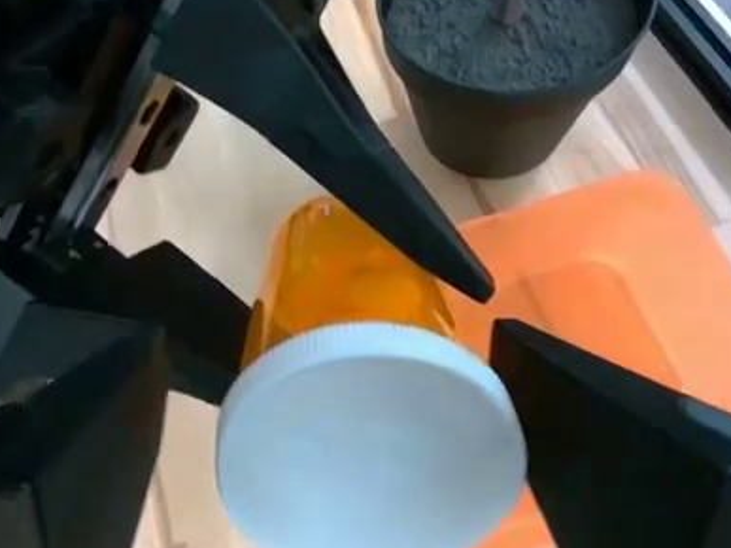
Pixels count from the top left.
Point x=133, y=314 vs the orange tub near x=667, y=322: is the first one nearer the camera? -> yes
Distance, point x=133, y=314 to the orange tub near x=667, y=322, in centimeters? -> 26.7 cm
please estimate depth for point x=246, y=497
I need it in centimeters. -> 8.8 cm
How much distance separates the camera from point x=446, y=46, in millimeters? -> 274 mm
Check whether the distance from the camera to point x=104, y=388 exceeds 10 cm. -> no
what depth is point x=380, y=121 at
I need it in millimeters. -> 370 mm
